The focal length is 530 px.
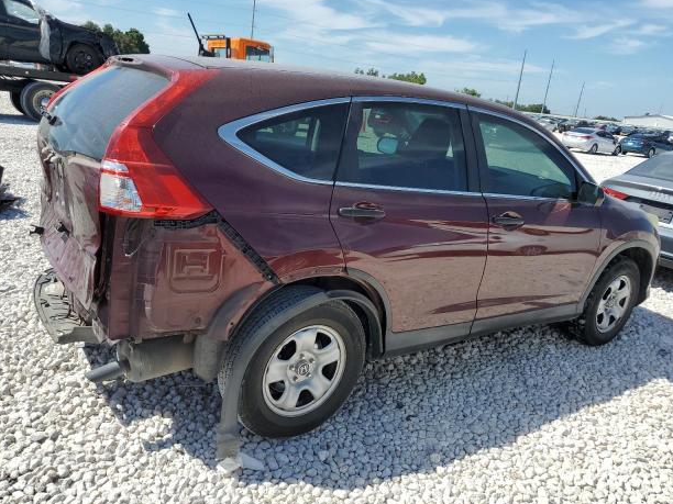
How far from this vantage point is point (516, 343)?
4319mm

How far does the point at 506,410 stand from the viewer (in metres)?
3.38

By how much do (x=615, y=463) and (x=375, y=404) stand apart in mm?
1369

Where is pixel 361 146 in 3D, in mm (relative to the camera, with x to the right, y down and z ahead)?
(128, -547, 2769)

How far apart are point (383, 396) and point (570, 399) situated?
4.30ft

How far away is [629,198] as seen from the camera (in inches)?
251

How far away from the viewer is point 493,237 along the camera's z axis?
10.7ft

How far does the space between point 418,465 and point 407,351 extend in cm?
65

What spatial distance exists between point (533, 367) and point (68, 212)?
3.26 meters

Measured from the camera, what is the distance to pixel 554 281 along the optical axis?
12.5 feet

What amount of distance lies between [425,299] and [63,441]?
2.04m

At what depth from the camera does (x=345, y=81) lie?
2.78 m

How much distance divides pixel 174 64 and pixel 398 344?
6.31 feet

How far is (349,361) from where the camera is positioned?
2909mm

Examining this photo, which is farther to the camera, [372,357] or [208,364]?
[372,357]

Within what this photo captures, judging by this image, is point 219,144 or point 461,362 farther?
point 461,362

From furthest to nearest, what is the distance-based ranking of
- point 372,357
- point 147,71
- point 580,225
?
point 580,225
point 372,357
point 147,71

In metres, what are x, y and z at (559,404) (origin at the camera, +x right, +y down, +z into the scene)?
(1.47, 1.01, 3.53)

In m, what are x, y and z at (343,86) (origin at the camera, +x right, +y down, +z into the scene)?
(0.04, -0.85, 2.75)

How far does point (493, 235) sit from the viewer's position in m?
3.26

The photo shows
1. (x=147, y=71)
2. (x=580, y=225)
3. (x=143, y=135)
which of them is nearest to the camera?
(x=143, y=135)

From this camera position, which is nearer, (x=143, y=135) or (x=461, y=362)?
(x=143, y=135)

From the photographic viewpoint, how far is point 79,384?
121 inches
